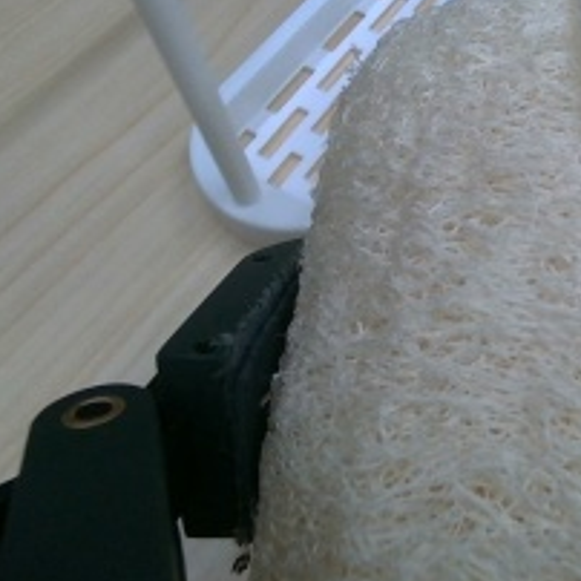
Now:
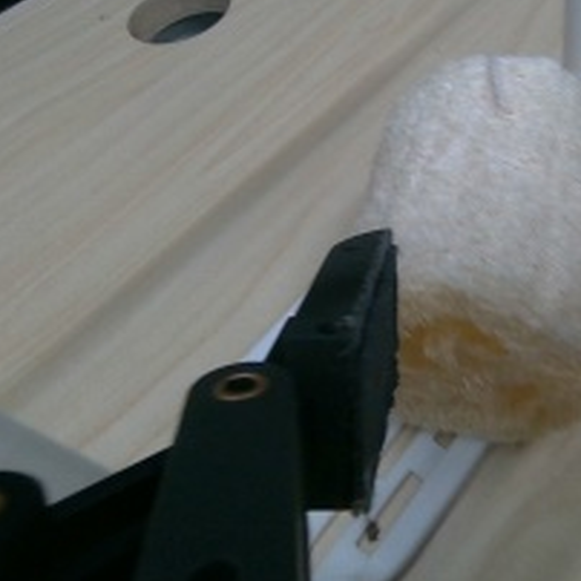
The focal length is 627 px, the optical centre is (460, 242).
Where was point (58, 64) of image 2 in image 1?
out of view
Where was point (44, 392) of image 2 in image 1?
[38, 124]
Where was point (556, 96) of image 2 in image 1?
moved
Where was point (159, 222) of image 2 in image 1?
out of view
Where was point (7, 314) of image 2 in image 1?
out of view
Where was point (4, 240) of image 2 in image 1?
out of view
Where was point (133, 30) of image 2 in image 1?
out of view
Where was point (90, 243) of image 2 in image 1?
[53, 7]
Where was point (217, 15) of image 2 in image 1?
out of view
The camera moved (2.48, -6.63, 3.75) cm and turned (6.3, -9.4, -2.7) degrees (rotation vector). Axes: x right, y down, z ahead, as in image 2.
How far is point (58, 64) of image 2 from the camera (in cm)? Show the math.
Same point in image 1: out of view, so can't triangulate
Depth by eye ≈ 28.4 cm
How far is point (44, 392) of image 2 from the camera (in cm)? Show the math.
Same point in image 1: (38, 124)
Lens distortion: small
Corrected for the turn = (38, 124) rotated by (-6.3, 9.4, 2.7) degrees = (182, 186)
Disparity in y = 186 - 392 = -206 px
Pixels from centre = 186 - 242 = -56 px
Depth = (focal length × move down - pixels from centre × move ahead) / disparity = (627 × (-6.63) - (-56) × 3.75) / (-206) = (-4157.01 - (-210)) / (-206) = -3947.01 / (-206) = 19.2 cm
